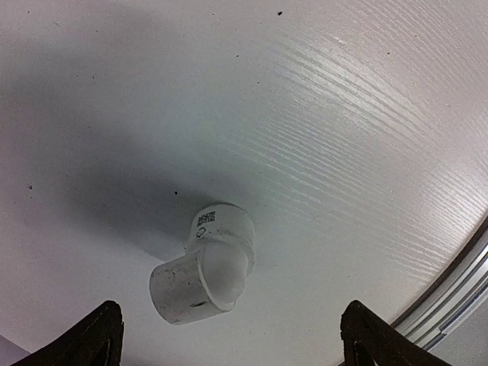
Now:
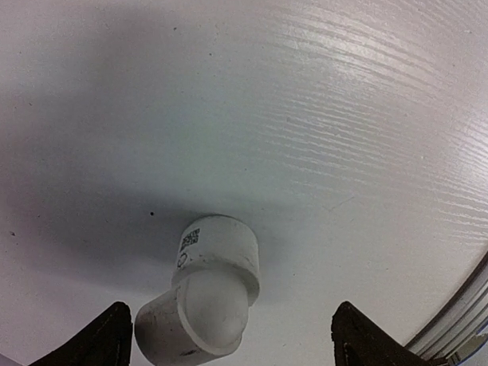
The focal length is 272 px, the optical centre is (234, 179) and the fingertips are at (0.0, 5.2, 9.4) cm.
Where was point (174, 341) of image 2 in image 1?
[188, 294]
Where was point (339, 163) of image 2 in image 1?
[329, 183]
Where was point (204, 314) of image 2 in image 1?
[218, 274]
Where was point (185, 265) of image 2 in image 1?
[204, 236]
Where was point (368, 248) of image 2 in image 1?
[337, 254]
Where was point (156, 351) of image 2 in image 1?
[168, 302]
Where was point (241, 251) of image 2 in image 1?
[247, 234]
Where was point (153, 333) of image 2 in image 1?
[169, 287]
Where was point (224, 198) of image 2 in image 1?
[238, 191]
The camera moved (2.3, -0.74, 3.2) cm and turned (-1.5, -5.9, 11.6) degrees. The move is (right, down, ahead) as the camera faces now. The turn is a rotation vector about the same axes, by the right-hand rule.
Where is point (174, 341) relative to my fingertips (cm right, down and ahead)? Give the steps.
Match in image 1: (188, 294)
Lens distortion: too large to triangulate
Depth by eye ≈ 8.1 cm
Right of the camera ≈ -2.1 cm
Down from the camera ≈ 5.6 cm
Offset = (right, down, depth) − fingertips = (-2.1, 5.6, 8.1) − (0.0, 5.2, 9.4) = (-2.1, 0.4, -1.3) cm
Between the fingers? maybe
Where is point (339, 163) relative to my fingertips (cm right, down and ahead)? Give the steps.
Match in image 1: (329, 183)
Lens distortion: small
Without the rotation = (329, 183) rotated by (1.5, 5.9, -11.6) degrees = (360, 153)
Parallax in x = 360 − 339 = 21 px
Pixels from centre = 360 − 234 = 126 px
Depth = (focal length × move right − pixels from centre × move ahead) / parallax = (272 × 2.3 − 126 × 3.2) / 21 = (625.6 − 403.2) / 21 = 222.4 / 21 = 10.6 cm
Right of the camera ≈ 4.3 cm
Down from the camera ≈ -0.6 cm
Offset = (right, down, depth) − fingertips = (4.3, -0.6, 10.6) − (0.0, 5.2, 9.4) = (4.3, -5.8, 1.2) cm
Between the fingers? no
